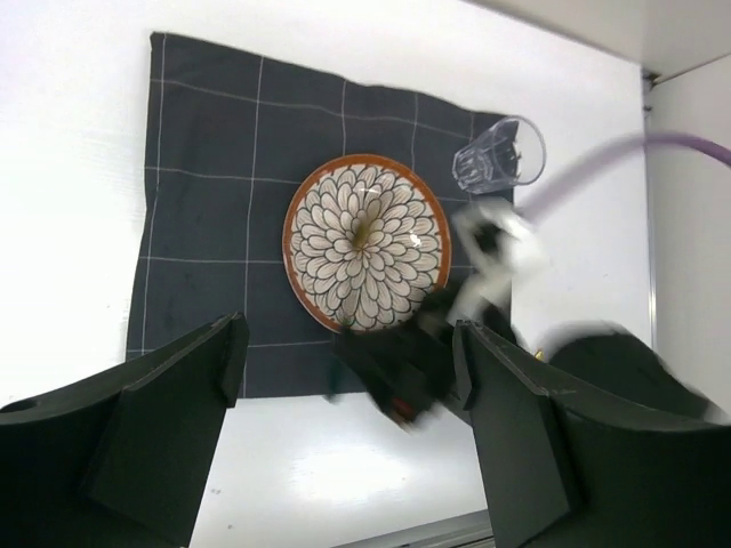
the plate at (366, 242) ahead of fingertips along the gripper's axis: 28.5 centimetres
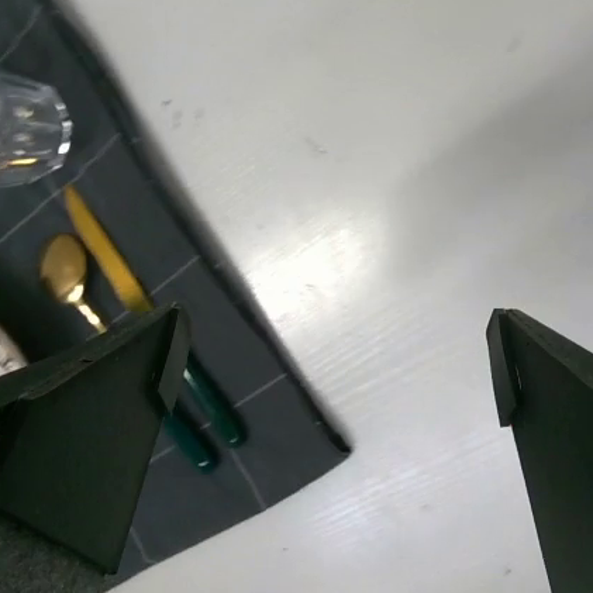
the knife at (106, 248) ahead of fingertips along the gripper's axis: 14.0 centimetres
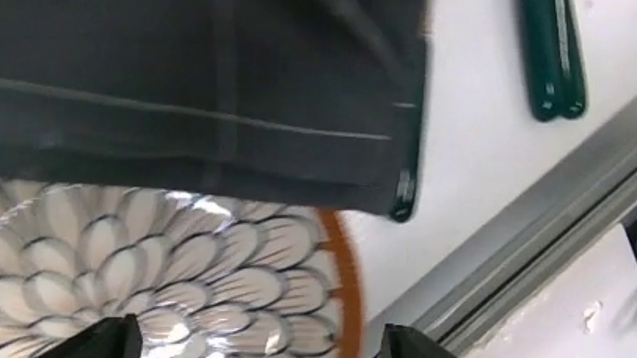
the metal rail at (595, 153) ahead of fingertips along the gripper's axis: 18.2 centimetres
